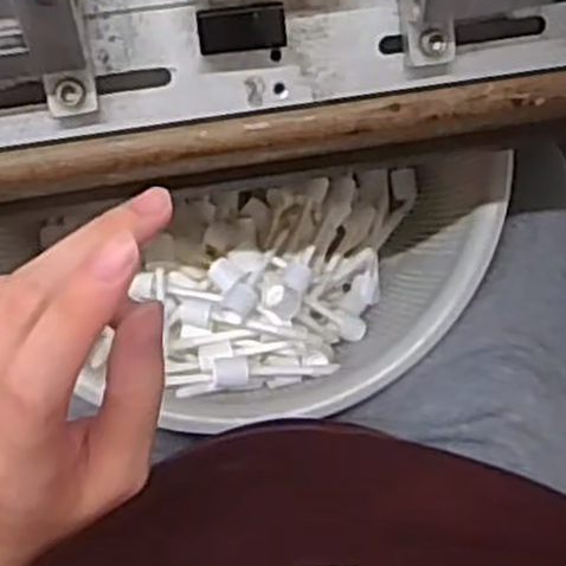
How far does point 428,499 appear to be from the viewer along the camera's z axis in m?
0.392

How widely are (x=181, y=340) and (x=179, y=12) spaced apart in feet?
0.881

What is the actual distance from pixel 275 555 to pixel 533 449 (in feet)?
0.684

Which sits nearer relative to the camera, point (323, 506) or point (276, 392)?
point (323, 506)

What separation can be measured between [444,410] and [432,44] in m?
0.256

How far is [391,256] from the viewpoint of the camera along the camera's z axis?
0.718m

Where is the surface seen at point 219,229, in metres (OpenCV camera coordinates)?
(-0.043, -0.037, 0.641)

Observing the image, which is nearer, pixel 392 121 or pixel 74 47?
pixel 74 47

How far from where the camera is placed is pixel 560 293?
63.7cm

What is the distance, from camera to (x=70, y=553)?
449 mm

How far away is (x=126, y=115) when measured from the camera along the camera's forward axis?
0.412 m

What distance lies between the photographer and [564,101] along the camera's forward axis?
0.447 m

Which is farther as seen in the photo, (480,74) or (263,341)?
(263,341)

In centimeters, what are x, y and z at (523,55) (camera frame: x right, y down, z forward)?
(11.0, -10.5, 42.9)

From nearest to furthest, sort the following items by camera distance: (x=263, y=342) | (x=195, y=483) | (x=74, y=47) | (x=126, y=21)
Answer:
(x=74, y=47), (x=126, y=21), (x=195, y=483), (x=263, y=342)

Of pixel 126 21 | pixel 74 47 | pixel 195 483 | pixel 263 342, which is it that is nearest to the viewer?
pixel 74 47

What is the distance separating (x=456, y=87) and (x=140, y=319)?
0.215 metres

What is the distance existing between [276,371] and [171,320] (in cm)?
7.6

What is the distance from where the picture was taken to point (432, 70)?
42.4 centimetres

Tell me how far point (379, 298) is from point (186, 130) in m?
0.307

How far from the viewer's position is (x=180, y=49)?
407mm

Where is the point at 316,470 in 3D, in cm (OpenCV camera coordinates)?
(1.5, 8.2, 42.7)

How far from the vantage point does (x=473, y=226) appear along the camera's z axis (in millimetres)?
623
